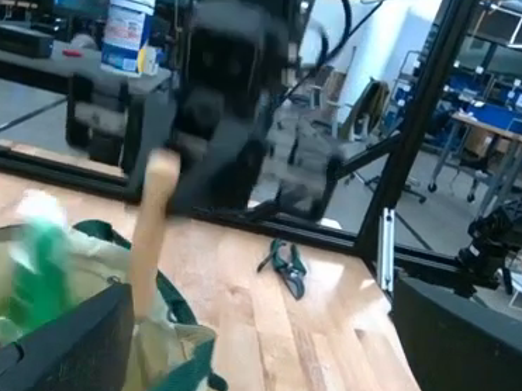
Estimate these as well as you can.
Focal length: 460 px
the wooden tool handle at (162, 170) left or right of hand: left
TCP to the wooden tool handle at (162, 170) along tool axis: 12.4 cm
